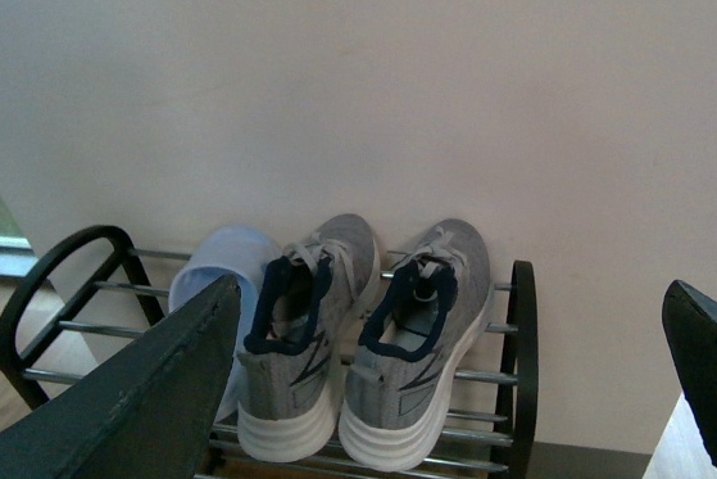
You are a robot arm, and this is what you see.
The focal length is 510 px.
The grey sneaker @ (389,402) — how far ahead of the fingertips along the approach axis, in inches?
6.8in

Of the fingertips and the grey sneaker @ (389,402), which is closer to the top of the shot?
the fingertips

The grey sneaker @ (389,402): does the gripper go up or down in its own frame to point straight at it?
down

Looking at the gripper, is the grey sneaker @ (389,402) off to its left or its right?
left

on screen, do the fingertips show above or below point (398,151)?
below

